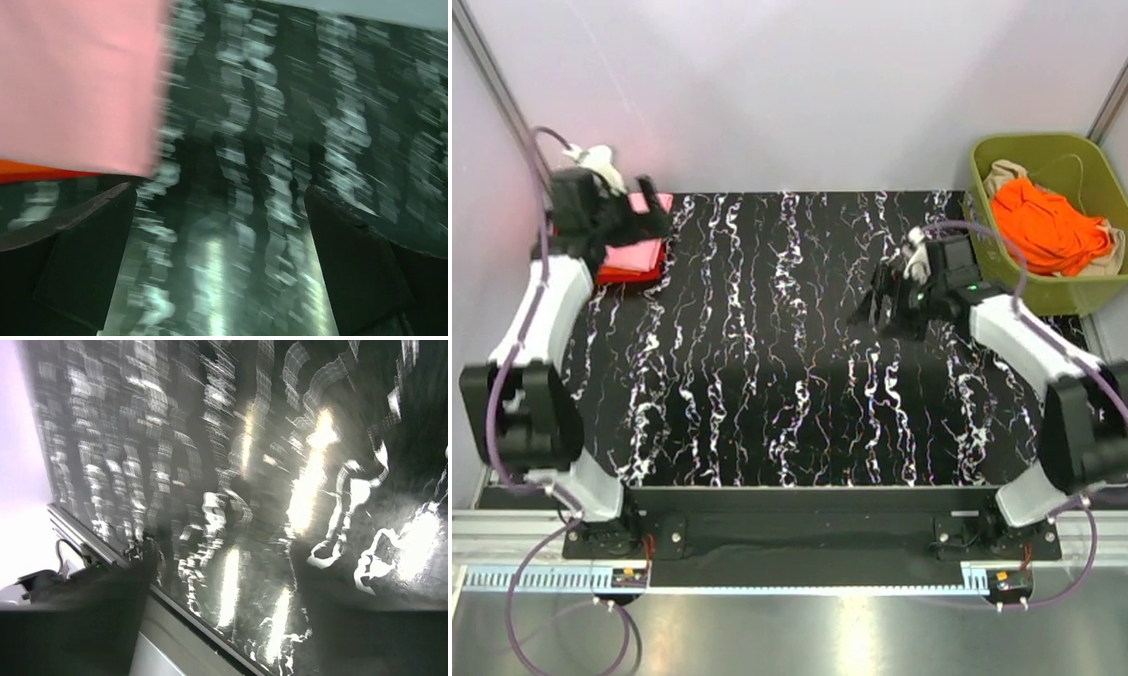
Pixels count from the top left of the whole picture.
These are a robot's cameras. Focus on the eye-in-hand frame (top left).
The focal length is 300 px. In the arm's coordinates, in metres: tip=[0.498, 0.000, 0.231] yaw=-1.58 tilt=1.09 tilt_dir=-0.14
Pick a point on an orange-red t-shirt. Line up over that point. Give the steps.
Orange-red t-shirt: at (18, 170)
Where the gripper would land: (177, 208)
Offset right in the picture: about -0.159 m
Offset up in the picture: about 0.032 m
Picture right, in the arm's axes = (cos(yaw), sin(yaw)) = (cos(-1.58), sin(-1.58)) = (-0.009, -1.000)
Picture up, in the arm's axes = (-sin(yaw), cos(yaw)) = (1.000, -0.009)
Move = offset right * picture right + offset up * picture up = -0.159 * (-0.009, -1.000) + 0.032 * (1.000, -0.009) = (0.033, 0.159) m
Target = tip + move = (0.498, 0.000) + (0.033, 0.159) = (0.531, 0.159) m
Length of the move = sqrt(0.033^2 + 0.159^2) = 0.162 m
Lined up before moving (within 0.02 m)? 0.162 >= 0.02, so no
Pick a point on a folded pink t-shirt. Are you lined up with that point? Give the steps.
Folded pink t-shirt: at (63, 69)
Where the gripper would land: (177, 208)
Offset right in the picture: about -0.130 m
Offset up in the picture: about 0.139 m
Picture right, in the arm's axes = (cos(yaw), sin(yaw)) = (cos(-1.58), sin(-1.58)) = (-0.009, -1.000)
Picture up, in the arm's axes = (-sin(yaw), cos(yaw)) = (1.000, -0.009)
Move = offset right * picture right + offset up * picture up = -0.130 * (-0.009, -1.000) + 0.139 * (1.000, -0.009) = (0.140, 0.129) m
Target = tip + move = (0.498, 0.000) + (0.140, 0.129) = (0.638, 0.129) m
Length of the move = sqrt(0.140^2 + 0.129^2) = 0.190 m
Lined up (within 0.02 m)? 0.190 >= 0.02, so no
